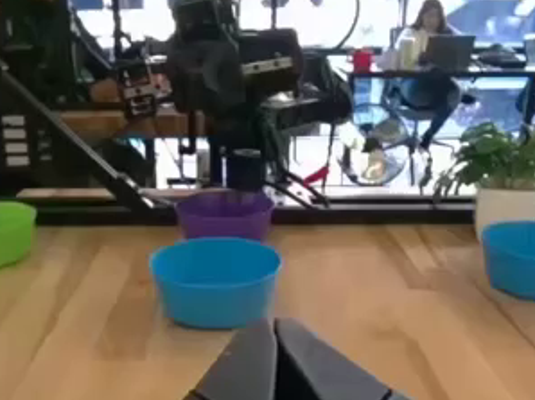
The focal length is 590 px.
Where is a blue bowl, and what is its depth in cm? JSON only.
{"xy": [214, 271], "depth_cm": 58.3}
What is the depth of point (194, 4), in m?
0.57
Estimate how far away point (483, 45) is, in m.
4.04
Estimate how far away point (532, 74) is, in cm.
397.8
